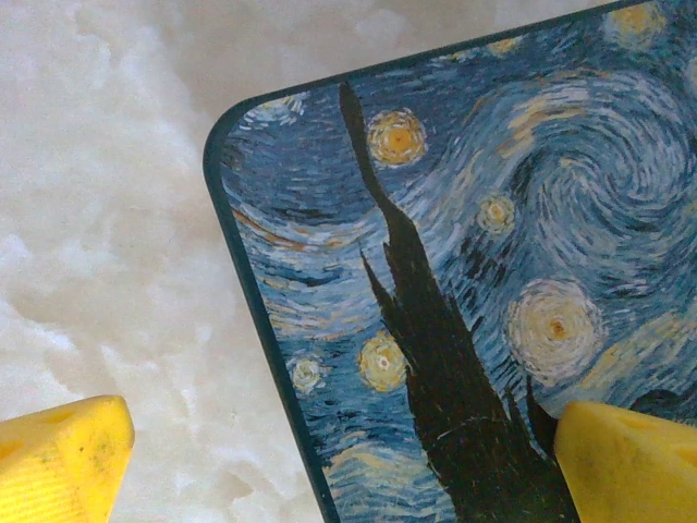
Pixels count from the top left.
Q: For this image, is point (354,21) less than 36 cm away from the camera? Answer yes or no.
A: yes
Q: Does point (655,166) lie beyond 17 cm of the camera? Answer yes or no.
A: no
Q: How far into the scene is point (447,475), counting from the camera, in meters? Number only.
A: 0.094
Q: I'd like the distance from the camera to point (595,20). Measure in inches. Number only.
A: 3.8
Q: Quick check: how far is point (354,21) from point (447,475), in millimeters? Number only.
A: 165
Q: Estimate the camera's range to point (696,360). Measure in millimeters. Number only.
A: 99
